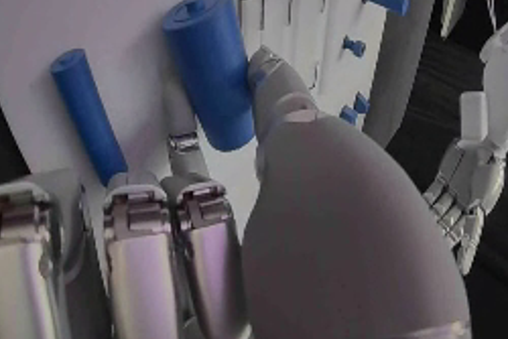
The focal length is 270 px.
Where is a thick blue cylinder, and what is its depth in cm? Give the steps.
Position in the image: (210, 63)
Opposite edges: (179, 79), (247, 64)
Size in the image = √((247 − 179)² + (79 − 64)²) = 70 px
True size ≈ 3.2 cm
Distance = focal length × true size / size in the image = 270 × 3.2 / 70 = 12.3 cm
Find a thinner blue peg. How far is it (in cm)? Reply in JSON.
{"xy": [90, 116], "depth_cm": 9.7}
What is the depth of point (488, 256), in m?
0.858
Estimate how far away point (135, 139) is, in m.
0.131
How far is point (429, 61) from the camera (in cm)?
187.2
